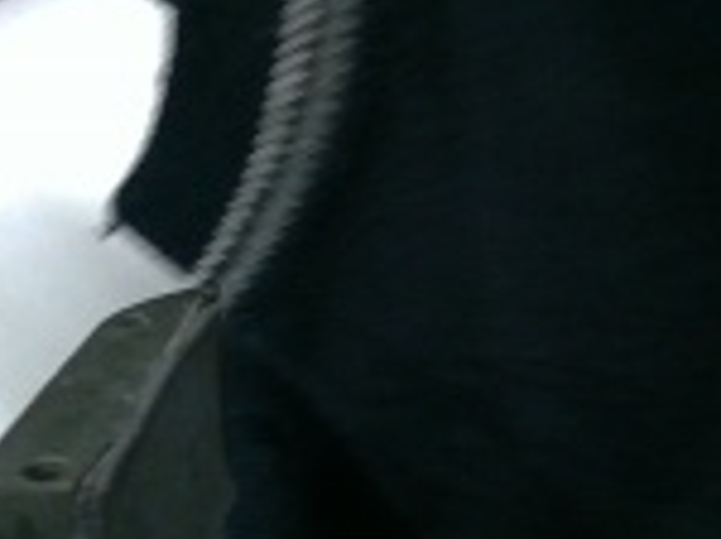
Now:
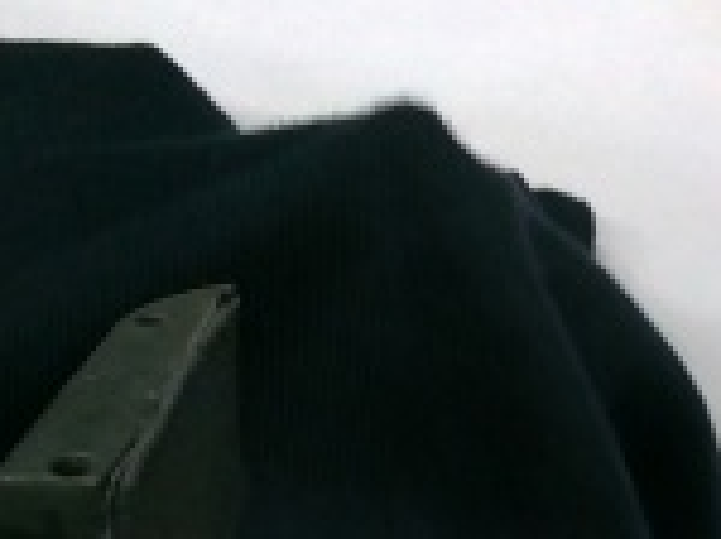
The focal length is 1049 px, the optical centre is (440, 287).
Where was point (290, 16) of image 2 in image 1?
out of view
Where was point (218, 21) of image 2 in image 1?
hidden
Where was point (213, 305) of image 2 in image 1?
on the gripper
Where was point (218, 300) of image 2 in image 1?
on the gripper
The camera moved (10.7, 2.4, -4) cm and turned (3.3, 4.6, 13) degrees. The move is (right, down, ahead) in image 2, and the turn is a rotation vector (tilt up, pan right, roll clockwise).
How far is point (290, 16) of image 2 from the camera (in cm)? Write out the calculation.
In image 1: out of view, so can't triangulate
Depth ~ 39.2 cm
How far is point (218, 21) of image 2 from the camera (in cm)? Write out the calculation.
In image 1: hidden, so can't triangulate
Depth ~ 39.6 cm
